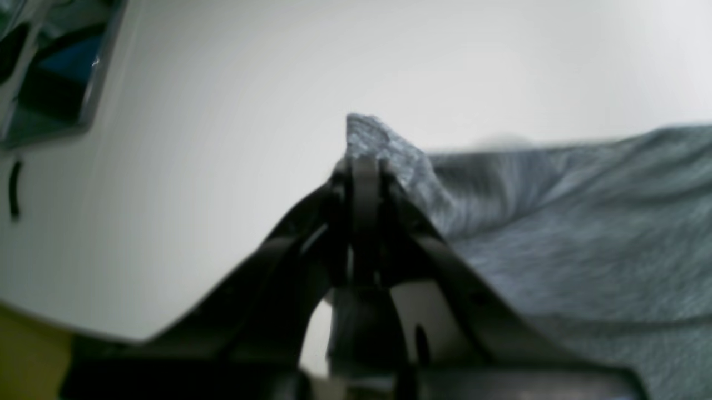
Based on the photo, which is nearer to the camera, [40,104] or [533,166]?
[533,166]

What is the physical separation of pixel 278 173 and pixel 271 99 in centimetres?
8.5

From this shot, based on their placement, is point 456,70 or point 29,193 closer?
point 456,70

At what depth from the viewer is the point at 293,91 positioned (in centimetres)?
31.1

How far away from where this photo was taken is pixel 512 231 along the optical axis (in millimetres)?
215

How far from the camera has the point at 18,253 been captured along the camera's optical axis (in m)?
0.401

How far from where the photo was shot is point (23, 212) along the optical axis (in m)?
0.418

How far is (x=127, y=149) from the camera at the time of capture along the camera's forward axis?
37.4cm

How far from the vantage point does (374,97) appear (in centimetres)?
28.1

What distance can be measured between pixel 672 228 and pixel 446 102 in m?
0.176

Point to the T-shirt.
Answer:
(384, 145)

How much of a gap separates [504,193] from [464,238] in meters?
0.043

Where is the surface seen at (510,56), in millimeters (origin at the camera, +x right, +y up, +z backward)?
(124, 122, -250)

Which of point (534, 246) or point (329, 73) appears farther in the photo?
point (329, 73)

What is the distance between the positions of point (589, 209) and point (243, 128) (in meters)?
0.318

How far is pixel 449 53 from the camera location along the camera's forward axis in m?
0.268

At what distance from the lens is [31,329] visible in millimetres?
360

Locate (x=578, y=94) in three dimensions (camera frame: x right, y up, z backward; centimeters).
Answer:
(16.4, 8.2, -22.7)
